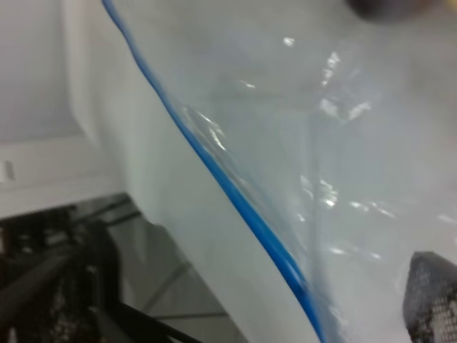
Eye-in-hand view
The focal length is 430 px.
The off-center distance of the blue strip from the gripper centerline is 0.042m to the right.
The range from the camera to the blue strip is 0.300m.
